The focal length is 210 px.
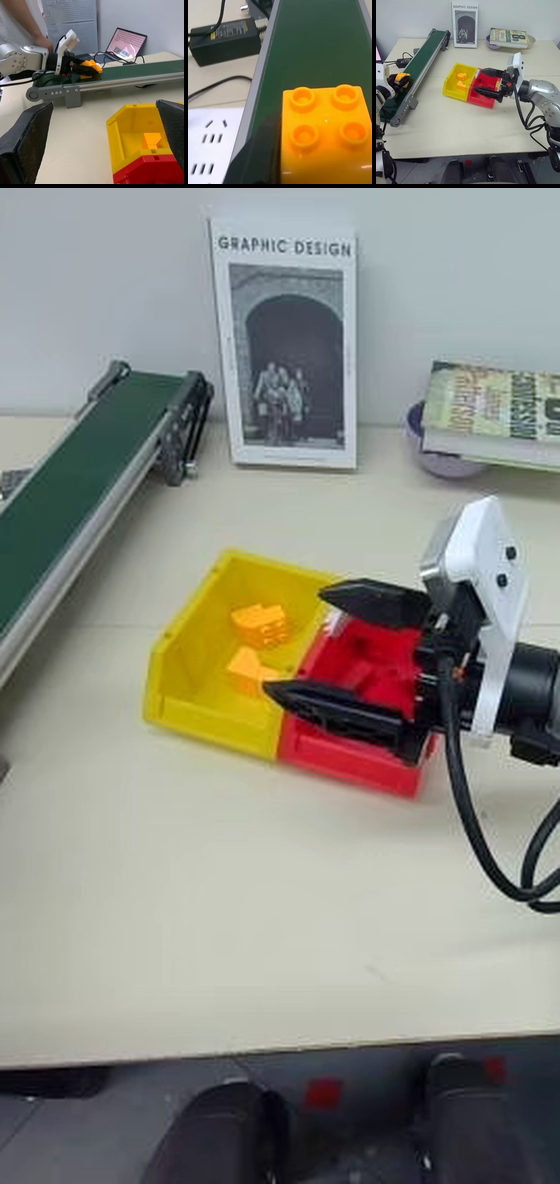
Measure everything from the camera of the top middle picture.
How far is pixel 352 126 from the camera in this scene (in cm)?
6.7

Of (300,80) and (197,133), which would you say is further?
(197,133)

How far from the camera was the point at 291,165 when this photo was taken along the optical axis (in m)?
0.063

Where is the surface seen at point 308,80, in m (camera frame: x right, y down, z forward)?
(0.022, -0.009, 0.157)

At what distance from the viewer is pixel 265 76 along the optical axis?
163mm

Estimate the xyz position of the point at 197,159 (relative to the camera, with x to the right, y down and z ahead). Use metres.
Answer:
(-0.071, 0.059, 0.186)

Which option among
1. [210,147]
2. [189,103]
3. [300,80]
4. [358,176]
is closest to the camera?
[358,176]

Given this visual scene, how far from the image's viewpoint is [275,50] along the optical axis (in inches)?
7.33

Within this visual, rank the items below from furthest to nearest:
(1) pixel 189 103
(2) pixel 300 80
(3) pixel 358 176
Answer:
(1) pixel 189 103 → (2) pixel 300 80 → (3) pixel 358 176

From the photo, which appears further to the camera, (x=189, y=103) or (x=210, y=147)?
(x=189, y=103)

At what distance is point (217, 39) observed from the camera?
0.989 feet

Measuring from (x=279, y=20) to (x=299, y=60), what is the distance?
0.230ft

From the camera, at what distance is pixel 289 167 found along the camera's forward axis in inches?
2.48

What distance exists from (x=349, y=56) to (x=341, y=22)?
0.056 meters

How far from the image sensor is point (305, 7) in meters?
0.238

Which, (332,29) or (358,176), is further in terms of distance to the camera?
(332,29)

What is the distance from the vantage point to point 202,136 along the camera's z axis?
0.201 meters

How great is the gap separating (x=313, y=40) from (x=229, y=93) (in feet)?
0.435

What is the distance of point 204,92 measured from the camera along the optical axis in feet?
0.917

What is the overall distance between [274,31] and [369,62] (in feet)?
0.314

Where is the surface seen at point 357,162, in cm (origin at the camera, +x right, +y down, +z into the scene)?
(2.4, 2.1, 6.1)

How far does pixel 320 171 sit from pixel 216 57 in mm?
281
